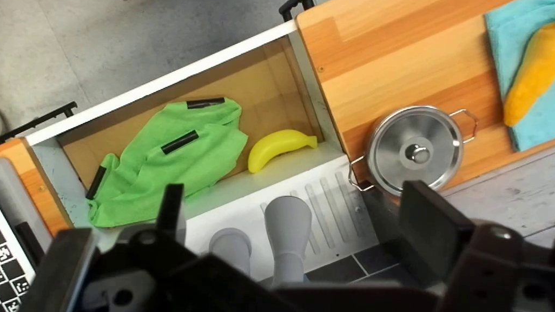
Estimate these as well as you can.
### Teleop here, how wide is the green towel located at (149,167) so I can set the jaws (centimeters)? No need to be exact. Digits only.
11

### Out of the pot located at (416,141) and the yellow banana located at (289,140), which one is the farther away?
yellow banana

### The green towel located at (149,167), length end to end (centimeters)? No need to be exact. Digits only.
25

